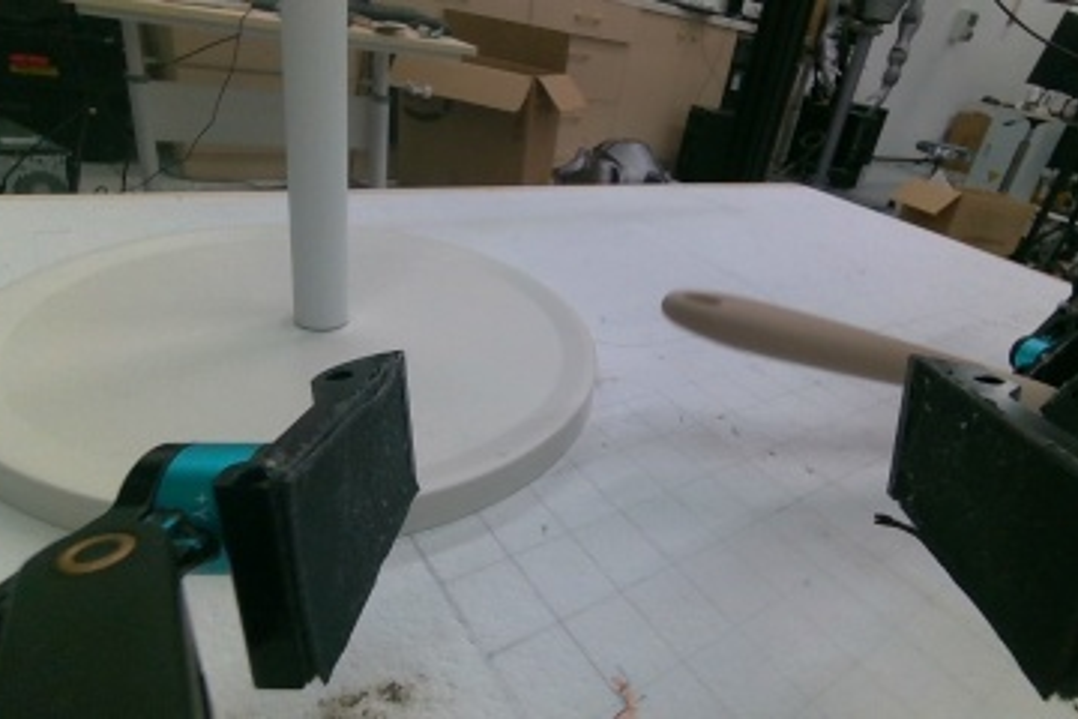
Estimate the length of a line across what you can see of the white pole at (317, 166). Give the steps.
Physical span ≈ 1.8 cm
Edges: (288, 166), (345, 166)
Apparent span = 345 − 288 = 57 px
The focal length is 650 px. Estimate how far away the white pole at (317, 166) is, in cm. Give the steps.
Distance = focal length × physical span / apparent span = 650 × 1.8 / 57 = 20.5 cm
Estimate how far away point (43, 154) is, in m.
1.277
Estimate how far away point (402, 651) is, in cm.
14.5
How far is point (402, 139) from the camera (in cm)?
239.8
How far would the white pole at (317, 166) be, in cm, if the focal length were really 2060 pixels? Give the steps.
Distance = focal length × physical span / apparent span = 2060 × 1.8 / 57 = 65.1 cm
